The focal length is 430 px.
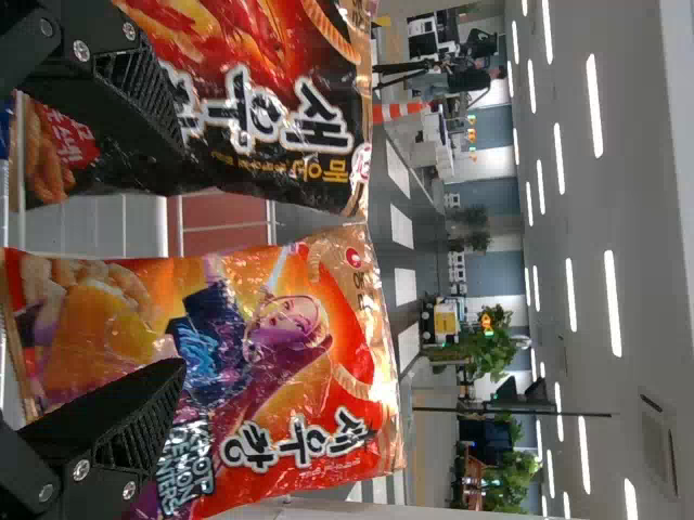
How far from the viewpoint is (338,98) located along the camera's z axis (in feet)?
0.866

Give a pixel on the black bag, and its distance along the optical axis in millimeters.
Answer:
(249, 120), 241 millimeters

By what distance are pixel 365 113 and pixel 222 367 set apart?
179mm

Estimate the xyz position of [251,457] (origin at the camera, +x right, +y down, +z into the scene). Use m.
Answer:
(-0.058, 0.116, 0.244)

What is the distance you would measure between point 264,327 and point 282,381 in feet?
0.111

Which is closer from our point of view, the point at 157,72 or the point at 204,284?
the point at 157,72

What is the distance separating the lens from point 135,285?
22.5 cm

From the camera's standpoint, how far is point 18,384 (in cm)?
21.5

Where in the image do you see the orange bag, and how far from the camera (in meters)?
(293,358), 0.249 meters

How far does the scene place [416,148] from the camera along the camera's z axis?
6.846 metres

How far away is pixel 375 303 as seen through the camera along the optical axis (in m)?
0.272

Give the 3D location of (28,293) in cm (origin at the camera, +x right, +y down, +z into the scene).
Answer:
(-16.3, 1.8, 21.4)

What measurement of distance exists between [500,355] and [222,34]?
742.0cm

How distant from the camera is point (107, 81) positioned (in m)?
0.116

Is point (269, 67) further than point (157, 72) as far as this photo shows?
Yes

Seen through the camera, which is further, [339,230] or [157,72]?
[339,230]

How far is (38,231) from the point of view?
253mm

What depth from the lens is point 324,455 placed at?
0.253 m

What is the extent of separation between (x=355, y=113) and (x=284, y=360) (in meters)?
0.158
